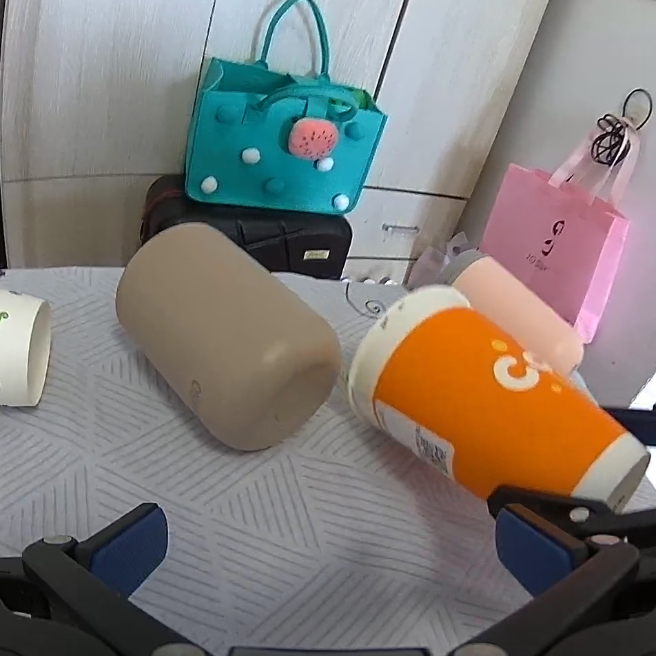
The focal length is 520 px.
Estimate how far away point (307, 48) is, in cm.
78.1
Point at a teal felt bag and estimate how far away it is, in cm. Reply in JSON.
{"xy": [282, 146], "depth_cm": 72.5}
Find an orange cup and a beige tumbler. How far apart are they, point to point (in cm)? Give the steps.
Orange cup: at (486, 391), depth ≈ 20.4 cm
Beige tumbler: at (227, 349), depth ≈ 21.9 cm
Difference across the image ≈ 10.9 cm
Depth difference = 21.9 − 20.4 = 1.5 cm
Total distance = √(difference across the image² + depth difference²) = √(10.9² + 1.5²) = 11.0 cm
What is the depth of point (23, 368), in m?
0.199
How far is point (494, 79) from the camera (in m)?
0.962
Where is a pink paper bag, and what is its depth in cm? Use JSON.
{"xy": [555, 246], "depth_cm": 88.5}
